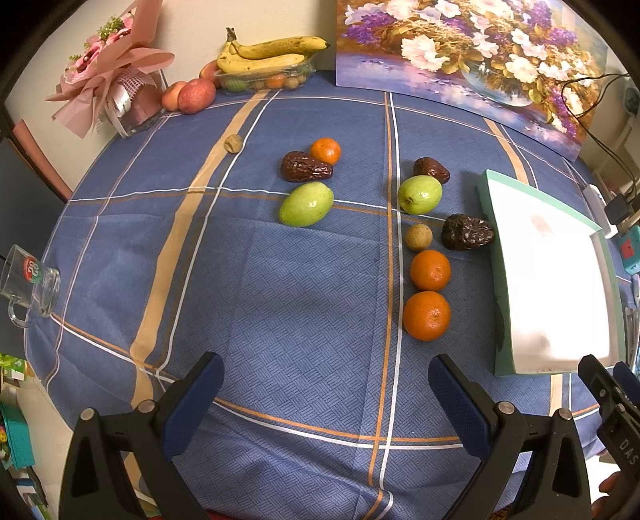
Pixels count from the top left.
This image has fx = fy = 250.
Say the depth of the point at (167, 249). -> About 22.9 centimetres from the camera.
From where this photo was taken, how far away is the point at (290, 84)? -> It's roughly 36.2 centimetres from the lens.
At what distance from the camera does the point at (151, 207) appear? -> It's roughly 26.0 centimetres from the lens.
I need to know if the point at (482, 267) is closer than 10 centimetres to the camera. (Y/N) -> N
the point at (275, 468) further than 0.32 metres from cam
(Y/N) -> N
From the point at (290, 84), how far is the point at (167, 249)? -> About 35.2 centimetres, straight-line.
